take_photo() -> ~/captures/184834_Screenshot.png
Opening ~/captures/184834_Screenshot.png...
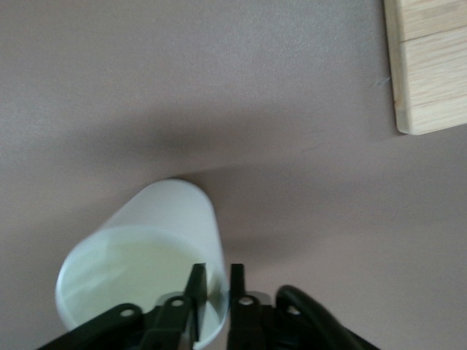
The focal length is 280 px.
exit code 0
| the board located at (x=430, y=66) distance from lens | 160 mm |
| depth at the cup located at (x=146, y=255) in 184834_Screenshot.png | 167 mm |
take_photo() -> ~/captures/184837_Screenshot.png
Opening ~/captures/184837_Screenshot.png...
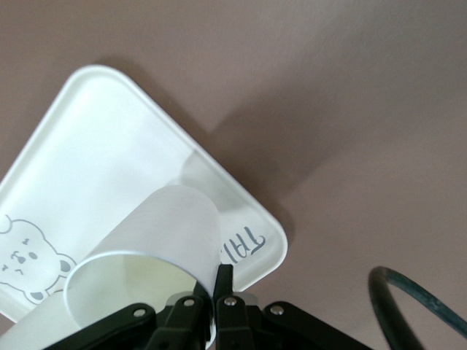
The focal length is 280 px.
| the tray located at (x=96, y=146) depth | 234 mm |
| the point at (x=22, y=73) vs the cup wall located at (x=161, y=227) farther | the point at (x=22, y=73) |
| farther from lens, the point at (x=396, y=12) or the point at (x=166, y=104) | the point at (x=166, y=104) |
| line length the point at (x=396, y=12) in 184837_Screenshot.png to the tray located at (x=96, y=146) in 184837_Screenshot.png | 239 mm |
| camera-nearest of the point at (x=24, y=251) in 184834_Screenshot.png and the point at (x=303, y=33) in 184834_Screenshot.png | the point at (x=303, y=33) in 184834_Screenshot.png |
